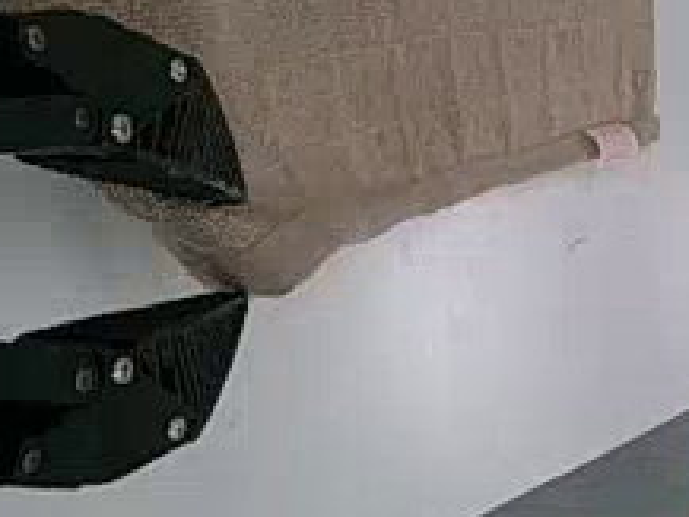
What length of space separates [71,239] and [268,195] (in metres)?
0.063

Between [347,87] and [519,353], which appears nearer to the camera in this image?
[347,87]

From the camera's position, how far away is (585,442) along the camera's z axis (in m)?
0.400

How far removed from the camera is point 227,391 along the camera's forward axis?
269 millimetres

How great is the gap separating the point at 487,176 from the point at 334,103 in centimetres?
8.1

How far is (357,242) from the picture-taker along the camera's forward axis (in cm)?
27.0

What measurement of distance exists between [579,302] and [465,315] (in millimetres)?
87

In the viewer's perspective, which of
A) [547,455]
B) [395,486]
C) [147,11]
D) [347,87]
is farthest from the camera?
[547,455]

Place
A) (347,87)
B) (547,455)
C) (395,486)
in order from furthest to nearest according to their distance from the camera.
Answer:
(547,455) → (395,486) → (347,87)

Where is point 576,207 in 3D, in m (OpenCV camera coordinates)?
(0.125, -0.027, 0.357)

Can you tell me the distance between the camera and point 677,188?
407 mm

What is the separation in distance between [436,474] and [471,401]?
39mm

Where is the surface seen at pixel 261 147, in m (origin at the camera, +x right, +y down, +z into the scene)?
(-0.027, -0.039, 0.249)

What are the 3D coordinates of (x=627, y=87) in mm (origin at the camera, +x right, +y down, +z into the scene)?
(152, -93, 351)

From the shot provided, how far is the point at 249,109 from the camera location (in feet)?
0.803

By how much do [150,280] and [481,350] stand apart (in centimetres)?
16.1

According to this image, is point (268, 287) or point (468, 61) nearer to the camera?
point (268, 287)

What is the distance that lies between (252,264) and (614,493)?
193.7 centimetres

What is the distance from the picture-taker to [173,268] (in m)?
0.255

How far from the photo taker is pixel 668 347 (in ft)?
1.421

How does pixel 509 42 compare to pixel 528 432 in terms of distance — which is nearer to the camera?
pixel 509 42

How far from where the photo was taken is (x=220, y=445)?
10.69 inches

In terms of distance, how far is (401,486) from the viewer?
1.058 feet
